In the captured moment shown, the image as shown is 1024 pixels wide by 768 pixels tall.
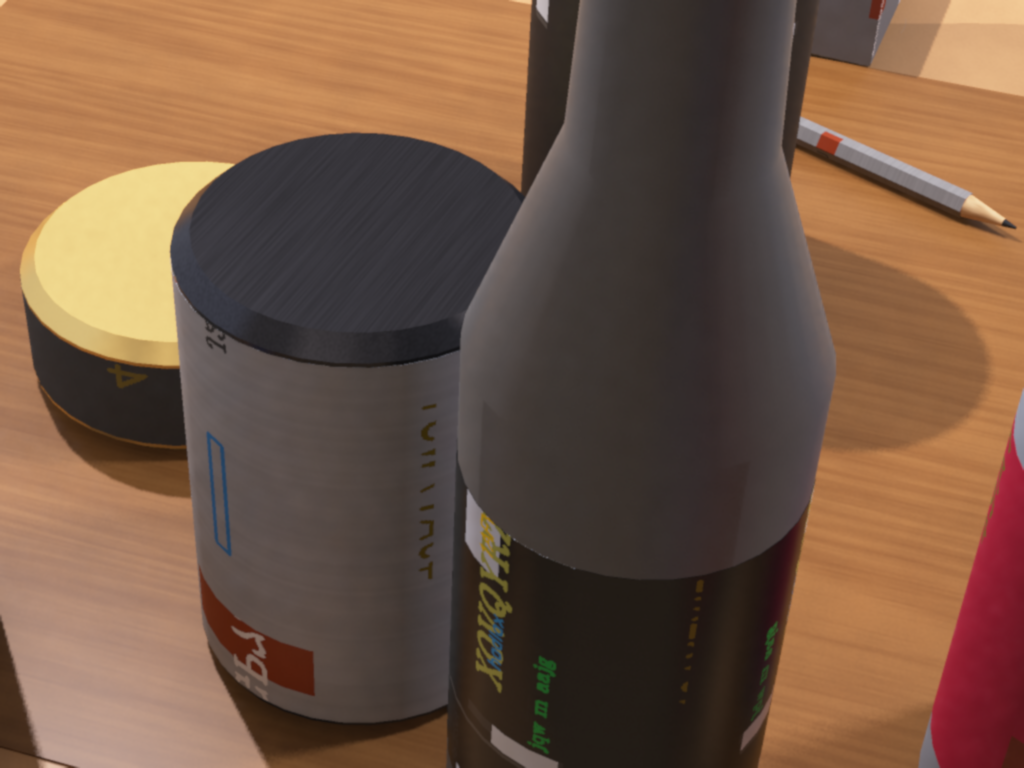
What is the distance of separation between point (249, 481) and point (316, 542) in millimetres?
18

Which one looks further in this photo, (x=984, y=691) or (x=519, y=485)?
(x=984, y=691)

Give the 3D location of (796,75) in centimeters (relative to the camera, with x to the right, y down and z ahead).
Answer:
(7.3, -7.9, 49.6)

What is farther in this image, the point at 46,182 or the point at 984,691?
the point at 46,182

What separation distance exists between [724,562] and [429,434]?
0.08 m

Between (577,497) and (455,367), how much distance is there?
0.238 ft

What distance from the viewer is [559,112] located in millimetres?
500

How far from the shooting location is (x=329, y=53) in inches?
25.06

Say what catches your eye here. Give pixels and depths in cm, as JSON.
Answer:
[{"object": "pencil", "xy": [896, 174], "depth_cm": 58.6}]

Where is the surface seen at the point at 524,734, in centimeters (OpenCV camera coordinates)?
(0.2, 6.0, 33.4)

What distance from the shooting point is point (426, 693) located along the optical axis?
1.368 ft

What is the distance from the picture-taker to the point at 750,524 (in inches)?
11.84

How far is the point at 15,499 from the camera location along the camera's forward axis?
0.47m

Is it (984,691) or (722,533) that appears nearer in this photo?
(722,533)

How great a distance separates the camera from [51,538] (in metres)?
0.46

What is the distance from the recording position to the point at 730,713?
33.2 centimetres

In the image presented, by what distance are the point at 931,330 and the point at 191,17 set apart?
10.72 inches

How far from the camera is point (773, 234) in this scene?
0.924ft
